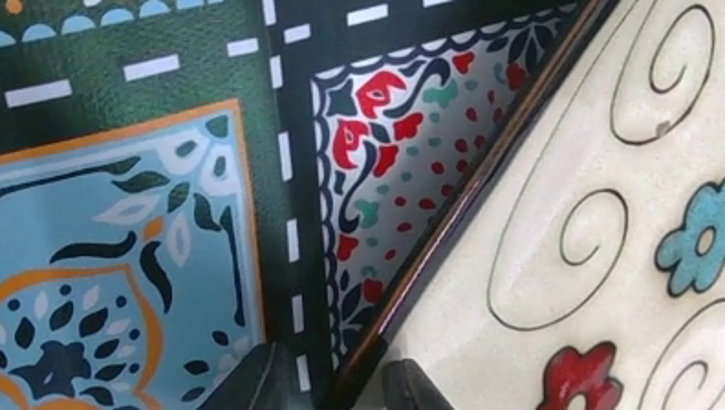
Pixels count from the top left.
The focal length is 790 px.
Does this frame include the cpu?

no

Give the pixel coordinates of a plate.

(714, 187)

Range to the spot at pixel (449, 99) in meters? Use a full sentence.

The depth of the spot at pixel (449, 99) is 0.152 meters.

